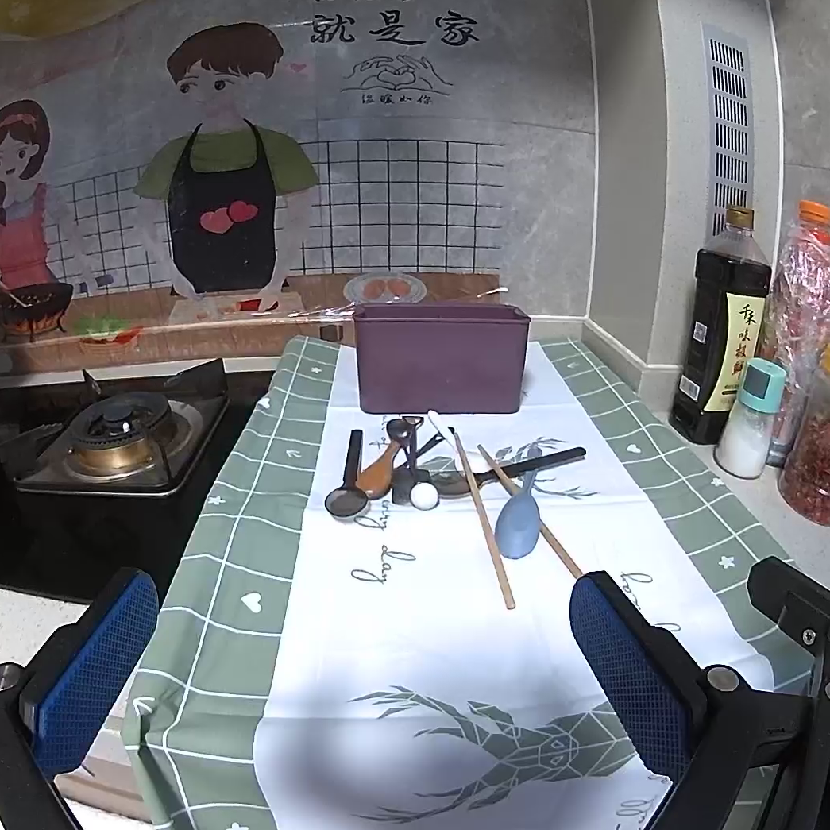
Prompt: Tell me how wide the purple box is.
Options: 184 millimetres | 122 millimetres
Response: 184 millimetres

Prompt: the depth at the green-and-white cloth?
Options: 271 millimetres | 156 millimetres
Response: 271 millimetres

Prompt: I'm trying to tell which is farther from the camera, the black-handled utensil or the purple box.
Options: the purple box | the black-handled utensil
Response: the purple box

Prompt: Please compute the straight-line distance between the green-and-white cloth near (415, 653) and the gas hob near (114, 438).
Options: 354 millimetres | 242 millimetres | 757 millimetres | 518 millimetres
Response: 354 millimetres

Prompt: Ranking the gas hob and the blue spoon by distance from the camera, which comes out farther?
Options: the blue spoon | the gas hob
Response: the gas hob

